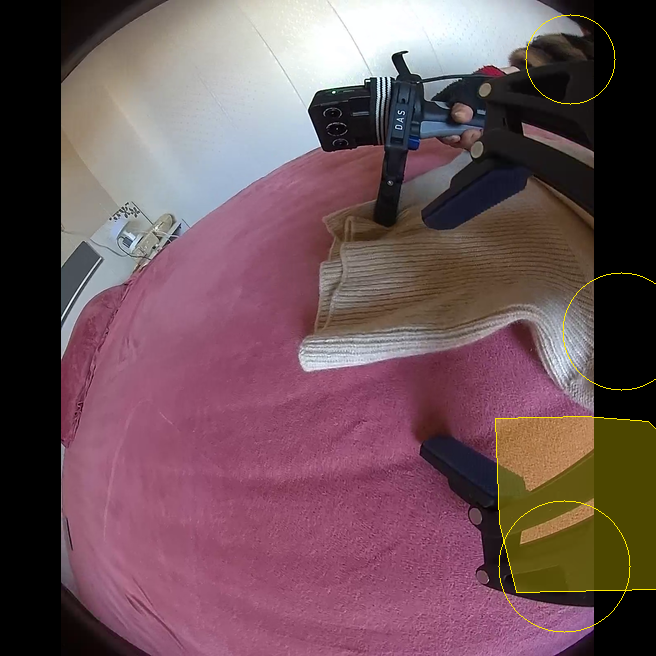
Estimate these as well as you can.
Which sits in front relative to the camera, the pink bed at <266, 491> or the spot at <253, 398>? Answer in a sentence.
The pink bed at <266, 491> sits closer.
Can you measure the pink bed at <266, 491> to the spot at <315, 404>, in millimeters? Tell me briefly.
Somewhere around 71 mm.
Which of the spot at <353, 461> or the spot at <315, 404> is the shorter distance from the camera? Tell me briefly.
Looks like the spot at <353, 461>.
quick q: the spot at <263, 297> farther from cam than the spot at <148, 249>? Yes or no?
no
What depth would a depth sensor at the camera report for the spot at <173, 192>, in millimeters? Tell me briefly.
About 1119 mm from the camera.
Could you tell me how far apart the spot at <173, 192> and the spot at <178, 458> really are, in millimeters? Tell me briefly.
About 1657 mm apart.
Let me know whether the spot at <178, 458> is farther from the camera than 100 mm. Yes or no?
yes
